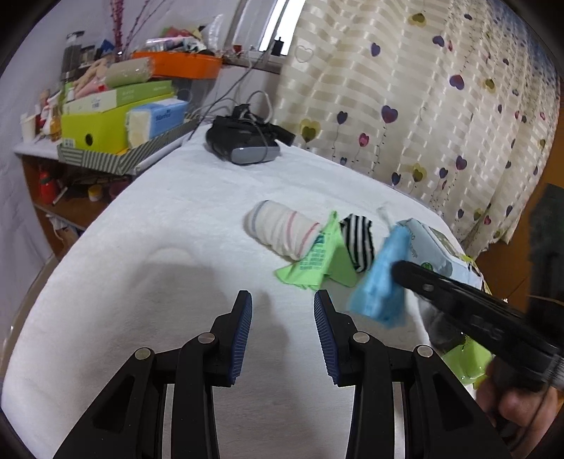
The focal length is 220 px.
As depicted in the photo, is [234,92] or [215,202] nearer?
[215,202]

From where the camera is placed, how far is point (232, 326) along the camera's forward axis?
0.284 ft

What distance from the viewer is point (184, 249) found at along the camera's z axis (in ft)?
0.672

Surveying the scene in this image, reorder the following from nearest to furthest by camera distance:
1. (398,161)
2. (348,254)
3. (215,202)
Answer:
(348,254)
(215,202)
(398,161)

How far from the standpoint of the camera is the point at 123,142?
30.7 cm

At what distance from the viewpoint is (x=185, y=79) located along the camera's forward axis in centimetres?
46.0

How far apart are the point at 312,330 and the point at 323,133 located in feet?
1.970

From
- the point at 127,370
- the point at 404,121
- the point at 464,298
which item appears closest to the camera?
the point at 127,370

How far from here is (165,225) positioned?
8.61 inches

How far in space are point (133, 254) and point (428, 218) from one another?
2.126 feet

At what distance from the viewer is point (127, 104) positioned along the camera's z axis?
0.877 ft

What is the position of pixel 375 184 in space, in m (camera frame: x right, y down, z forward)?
(0.249, -0.147, 0.524)

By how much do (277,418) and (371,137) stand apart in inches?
30.76

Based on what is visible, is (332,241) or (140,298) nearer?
(140,298)

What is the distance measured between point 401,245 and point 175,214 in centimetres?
24.2

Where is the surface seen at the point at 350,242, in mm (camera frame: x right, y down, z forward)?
(83, 3, 255)

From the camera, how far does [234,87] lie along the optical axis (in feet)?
1.959

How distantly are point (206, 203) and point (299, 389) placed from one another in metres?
0.234

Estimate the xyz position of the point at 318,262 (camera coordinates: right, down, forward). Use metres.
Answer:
(0.037, 0.023, 0.217)

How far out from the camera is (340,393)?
14.3cm

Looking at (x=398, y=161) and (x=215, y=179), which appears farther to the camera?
(x=398, y=161)

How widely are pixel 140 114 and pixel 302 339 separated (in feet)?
1.411

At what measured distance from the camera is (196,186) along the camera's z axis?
28.9 cm
